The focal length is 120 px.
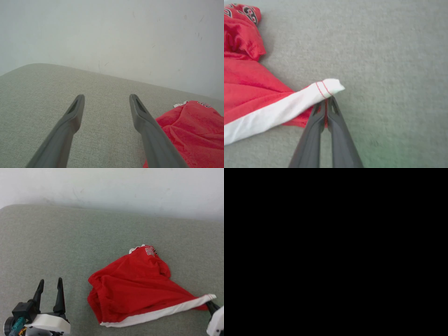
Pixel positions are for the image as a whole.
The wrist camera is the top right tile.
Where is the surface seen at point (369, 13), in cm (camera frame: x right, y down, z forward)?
(4.6, -9.6, 15.9)

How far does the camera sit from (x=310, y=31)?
6.17 inches

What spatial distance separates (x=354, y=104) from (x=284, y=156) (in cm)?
8.5

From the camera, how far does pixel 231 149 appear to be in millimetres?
113

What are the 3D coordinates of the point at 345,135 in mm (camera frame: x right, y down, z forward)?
(5, 28, 63)

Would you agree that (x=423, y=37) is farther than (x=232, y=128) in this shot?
Yes

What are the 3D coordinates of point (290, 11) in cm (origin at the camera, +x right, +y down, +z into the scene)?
(-7.6, -12.1, 18.4)

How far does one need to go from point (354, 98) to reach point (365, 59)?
46mm

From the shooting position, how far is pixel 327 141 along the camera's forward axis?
0.348ft

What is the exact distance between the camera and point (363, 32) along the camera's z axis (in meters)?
0.145

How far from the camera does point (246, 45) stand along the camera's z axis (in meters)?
0.134

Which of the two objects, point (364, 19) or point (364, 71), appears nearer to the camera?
point (364, 71)

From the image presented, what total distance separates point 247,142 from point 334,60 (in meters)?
0.131

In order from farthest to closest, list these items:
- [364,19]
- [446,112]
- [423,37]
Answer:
[364,19], [423,37], [446,112]

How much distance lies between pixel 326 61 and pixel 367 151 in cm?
9.8

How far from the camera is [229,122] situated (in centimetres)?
10.6

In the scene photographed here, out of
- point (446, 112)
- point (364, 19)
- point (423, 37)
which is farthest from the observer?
point (364, 19)

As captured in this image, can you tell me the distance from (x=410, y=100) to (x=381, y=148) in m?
0.050

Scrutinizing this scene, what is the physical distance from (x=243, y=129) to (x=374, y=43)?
16.8 centimetres

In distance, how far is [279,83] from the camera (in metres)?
0.122

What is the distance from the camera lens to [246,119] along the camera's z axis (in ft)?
0.342

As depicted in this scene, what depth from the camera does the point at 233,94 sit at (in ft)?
0.367
